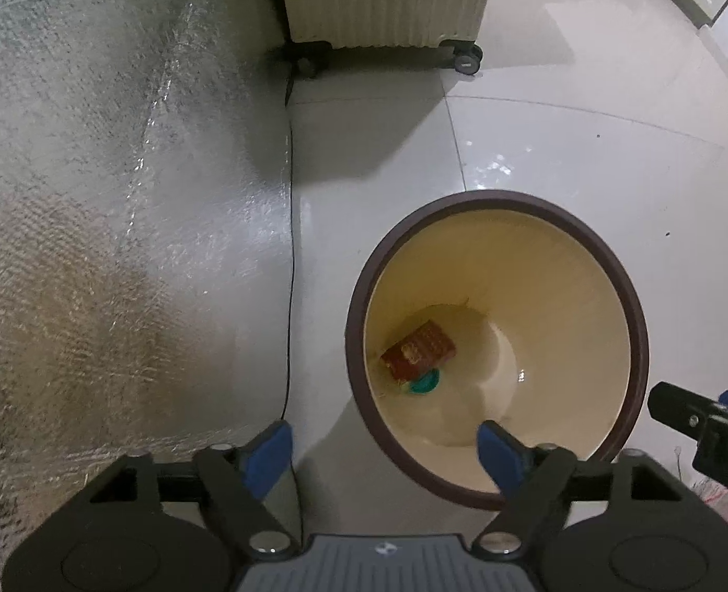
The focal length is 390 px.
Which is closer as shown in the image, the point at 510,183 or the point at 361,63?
the point at 510,183

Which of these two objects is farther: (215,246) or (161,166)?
(215,246)

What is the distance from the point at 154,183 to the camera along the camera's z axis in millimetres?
200

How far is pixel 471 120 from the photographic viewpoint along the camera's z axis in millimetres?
633

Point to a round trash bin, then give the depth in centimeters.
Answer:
[642, 352], 25.8 centimeters

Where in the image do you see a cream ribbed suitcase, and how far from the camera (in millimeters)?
(385, 2), 518 millimeters

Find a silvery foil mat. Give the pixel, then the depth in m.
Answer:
(98,216), 0.146 m

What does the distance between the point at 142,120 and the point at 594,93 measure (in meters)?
0.866

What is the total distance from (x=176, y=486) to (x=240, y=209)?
0.316 metres

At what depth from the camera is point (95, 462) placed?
130mm

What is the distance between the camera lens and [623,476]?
70 mm

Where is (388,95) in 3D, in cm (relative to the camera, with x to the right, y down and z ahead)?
(4.0, -37.0, 64.9)

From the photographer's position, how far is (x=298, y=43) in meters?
0.597

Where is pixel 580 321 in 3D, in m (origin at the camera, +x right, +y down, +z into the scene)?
(0.207, 0.020, 0.334)

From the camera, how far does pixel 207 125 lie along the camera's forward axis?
0.908 ft

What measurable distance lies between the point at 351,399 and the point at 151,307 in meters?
0.351

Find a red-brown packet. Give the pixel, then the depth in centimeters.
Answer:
(419, 348), 48.9 centimeters

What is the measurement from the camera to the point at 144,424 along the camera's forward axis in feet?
0.583

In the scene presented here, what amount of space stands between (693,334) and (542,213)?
0.513 metres

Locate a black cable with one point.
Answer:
[289,296]

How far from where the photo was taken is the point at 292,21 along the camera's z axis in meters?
0.546

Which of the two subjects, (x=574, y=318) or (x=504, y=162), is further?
(x=504, y=162)
